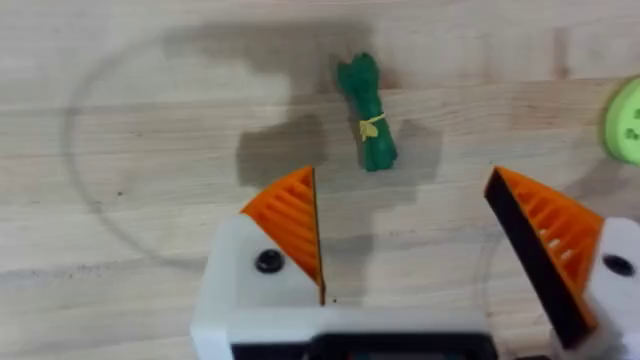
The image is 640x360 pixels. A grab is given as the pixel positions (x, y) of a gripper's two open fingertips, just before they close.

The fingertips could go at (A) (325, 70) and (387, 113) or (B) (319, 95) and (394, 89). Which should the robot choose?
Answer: B

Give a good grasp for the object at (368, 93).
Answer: [[343, 121], [389, 107]]

